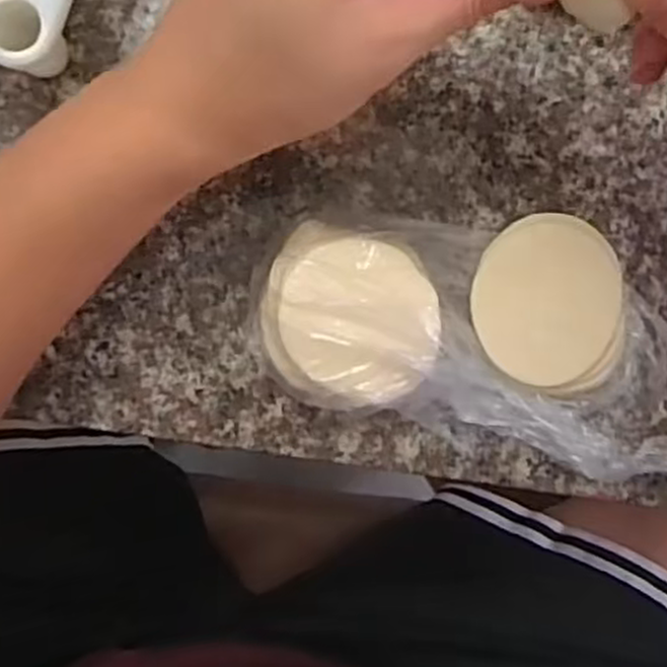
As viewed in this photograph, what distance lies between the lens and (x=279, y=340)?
31.6cm

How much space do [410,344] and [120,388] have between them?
0.126 m

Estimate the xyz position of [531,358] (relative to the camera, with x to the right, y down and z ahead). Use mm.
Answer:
(86, 11, 340)

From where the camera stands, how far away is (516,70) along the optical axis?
1.136ft

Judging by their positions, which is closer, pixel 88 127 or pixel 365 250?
pixel 88 127

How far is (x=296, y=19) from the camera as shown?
22.8cm

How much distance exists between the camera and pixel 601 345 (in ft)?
1.122

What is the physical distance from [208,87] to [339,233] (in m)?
0.096

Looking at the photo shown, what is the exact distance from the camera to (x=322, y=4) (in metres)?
0.226

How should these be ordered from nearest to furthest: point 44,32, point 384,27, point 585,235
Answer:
1. point 384,27
2. point 44,32
3. point 585,235

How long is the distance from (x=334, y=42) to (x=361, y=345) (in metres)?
0.124

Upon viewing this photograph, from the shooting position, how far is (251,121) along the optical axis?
0.826ft

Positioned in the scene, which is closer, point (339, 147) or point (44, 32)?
point (44, 32)

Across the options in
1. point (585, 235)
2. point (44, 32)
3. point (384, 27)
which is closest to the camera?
point (384, 27)

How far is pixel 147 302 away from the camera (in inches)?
13.39

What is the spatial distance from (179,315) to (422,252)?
0.108 meters

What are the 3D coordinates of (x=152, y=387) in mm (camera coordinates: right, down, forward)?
(-78, 23, 342)

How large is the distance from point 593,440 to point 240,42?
0.221m

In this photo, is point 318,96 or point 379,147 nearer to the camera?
point 318,96

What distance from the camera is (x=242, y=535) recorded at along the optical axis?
2.184 feet

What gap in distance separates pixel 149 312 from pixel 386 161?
0.401ft

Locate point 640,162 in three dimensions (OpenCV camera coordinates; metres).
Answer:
(0.139, -0.078, 0.354)

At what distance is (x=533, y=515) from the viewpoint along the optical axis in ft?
2.088
